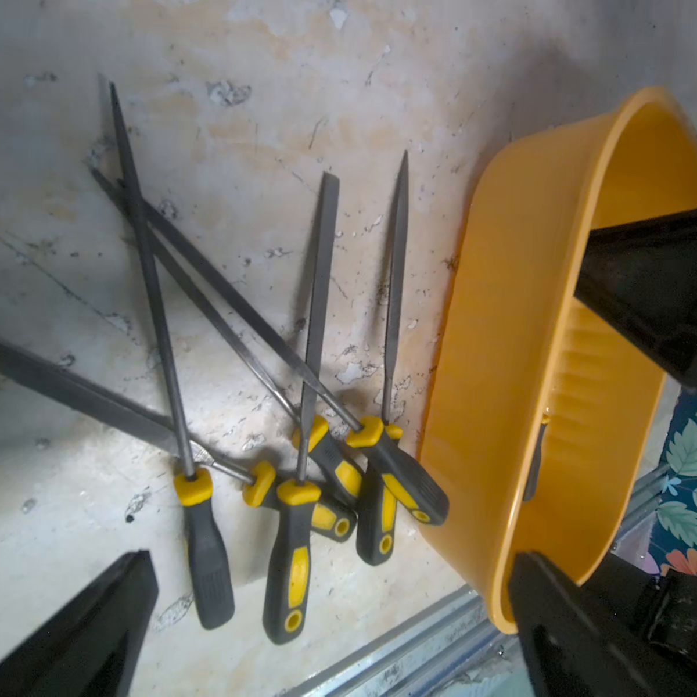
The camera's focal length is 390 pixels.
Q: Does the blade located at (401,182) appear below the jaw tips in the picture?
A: No.
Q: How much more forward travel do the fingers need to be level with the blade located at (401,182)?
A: The blade located at (401,182): 12.6 centimeters.
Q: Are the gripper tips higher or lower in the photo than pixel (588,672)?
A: The gripper tips are higher in the photo.
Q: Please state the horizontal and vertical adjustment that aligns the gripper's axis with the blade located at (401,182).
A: You'd move 2.8 centimeters right and 7.2 centimeters up.
